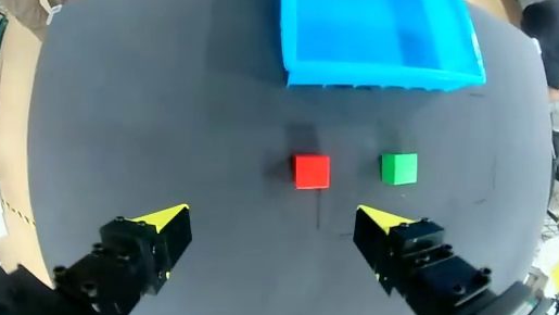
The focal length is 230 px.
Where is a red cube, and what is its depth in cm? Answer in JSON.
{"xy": [310, 171], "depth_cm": 19.8}
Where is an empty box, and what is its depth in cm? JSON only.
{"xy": [370, 72], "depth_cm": 17.2}
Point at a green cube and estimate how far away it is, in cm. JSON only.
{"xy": [399, 169], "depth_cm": 19.7}
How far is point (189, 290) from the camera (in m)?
0.21
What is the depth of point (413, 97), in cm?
23.3
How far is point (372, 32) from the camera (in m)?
0.24
